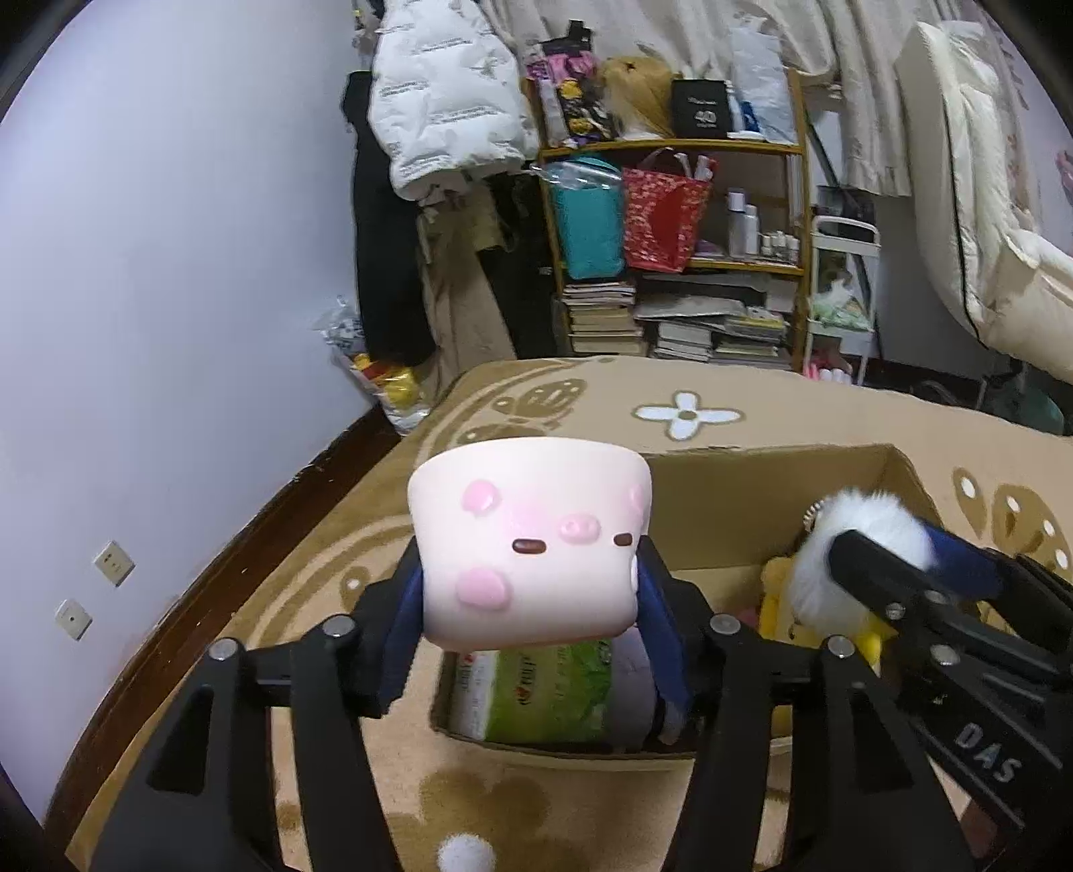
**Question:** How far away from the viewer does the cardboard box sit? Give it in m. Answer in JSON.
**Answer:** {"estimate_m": 0.223}

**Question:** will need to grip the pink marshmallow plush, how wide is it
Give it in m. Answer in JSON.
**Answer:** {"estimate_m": 0.062}

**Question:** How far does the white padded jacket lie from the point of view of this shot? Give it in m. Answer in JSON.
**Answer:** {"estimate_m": 0.623}

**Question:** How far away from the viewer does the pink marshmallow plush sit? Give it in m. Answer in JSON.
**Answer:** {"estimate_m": 0.099}

